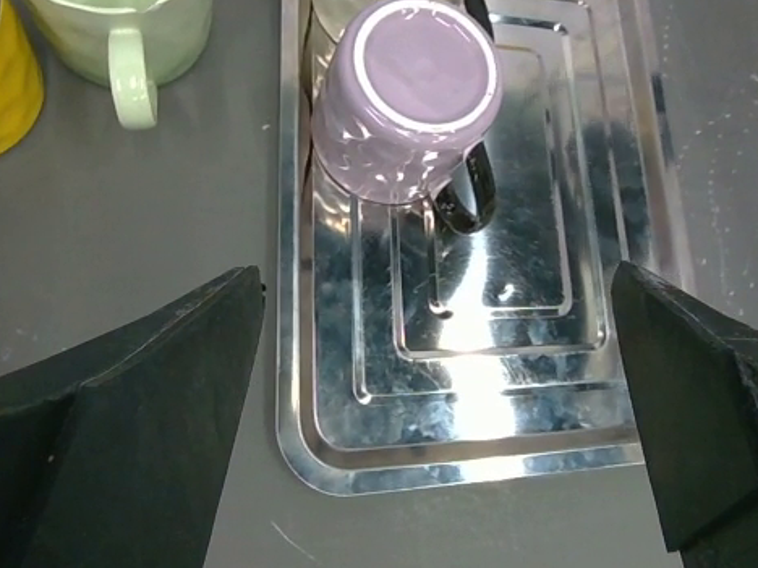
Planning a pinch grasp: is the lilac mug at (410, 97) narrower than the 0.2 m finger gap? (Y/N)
Y

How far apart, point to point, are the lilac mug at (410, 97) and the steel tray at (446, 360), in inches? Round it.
about 6 in

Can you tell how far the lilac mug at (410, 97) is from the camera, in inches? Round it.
about 11 in

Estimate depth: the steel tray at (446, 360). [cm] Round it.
about 35 cm

